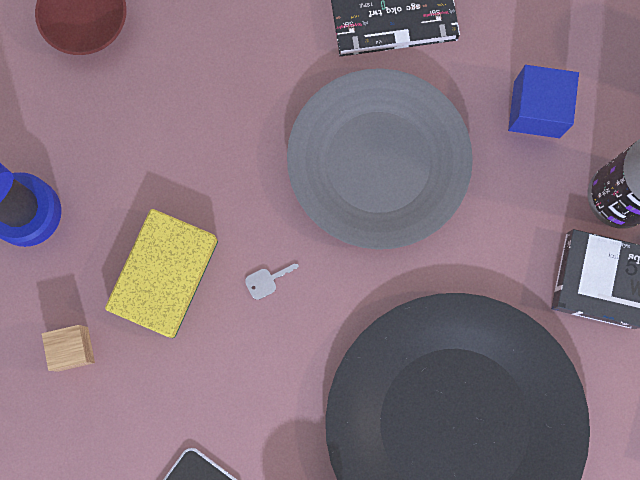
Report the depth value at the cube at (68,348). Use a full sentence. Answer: The depth of the cube at (68,348) is 891mm.
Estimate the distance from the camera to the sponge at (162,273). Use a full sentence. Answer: The estimated depth of the sponge at (162,273) from the camera is 910mm.
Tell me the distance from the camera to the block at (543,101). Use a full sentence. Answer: The distance from the camera to the block at (543,101) comes out to 913mm.
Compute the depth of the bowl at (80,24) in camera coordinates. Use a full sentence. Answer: From the lens, the bowl at (80,24) is about 975mm away.
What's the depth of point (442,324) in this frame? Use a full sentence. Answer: The distance from the camera to point (442,324) is 921mm.
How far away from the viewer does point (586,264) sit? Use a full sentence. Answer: As far as I can tell, point (586,264) is 915mm from the camera.
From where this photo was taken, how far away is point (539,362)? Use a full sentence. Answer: The camera sees point (539,362) at a depth of 914mm.
